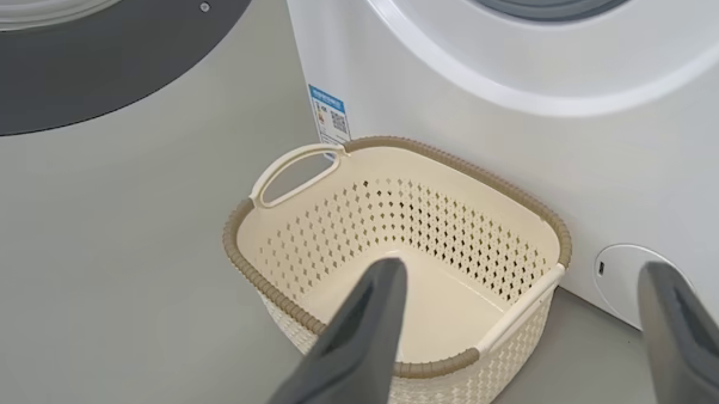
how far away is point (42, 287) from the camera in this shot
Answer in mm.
720 mm

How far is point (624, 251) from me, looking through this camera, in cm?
47.9 cm

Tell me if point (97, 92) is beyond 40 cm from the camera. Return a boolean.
true

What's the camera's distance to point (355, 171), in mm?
633 mm

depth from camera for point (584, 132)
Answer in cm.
44.9 cm

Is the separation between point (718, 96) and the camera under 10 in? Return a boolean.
false

